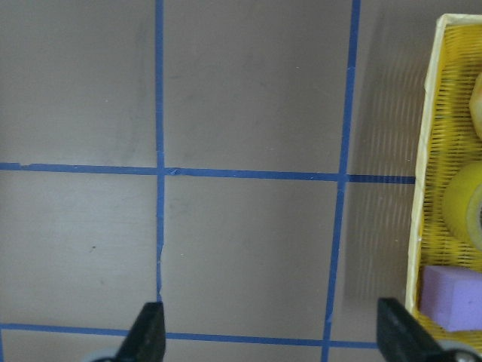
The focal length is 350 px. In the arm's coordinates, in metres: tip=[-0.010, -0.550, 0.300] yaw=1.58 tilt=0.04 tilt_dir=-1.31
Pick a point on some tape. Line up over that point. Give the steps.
Tape: at (462, 196)
Where the gripper would land: (260, 196)
Offset right in the image ≈ 0.237 m
Offset up in the image ≈ 0.004 m
Image right, in the arm's axes = (cos(yaw), sin(yaw)) = (cos(1.58), sin(1.58)) = (-0.009, 1.000)
Image up, in the arm's axes = (-sin(yaw), cos(yaw)) = (-1.000, -0.009)
Move = offset right × image right + offset up × image up = 0.237 × (-0.009, 1.000) + 0.004 × (-1.000, -0.009) = (-0.006, 0.237) m
Target = tip + move = (-0.010, -0.550) + (-0.006, 0.237) = (-0.016, -0.313) m
Distance to move = √((-0.006)² + 0.237²) = 0.237 m
Lined up before moving (within 0.02 m)? 0.237 ≥ 0.02, so no
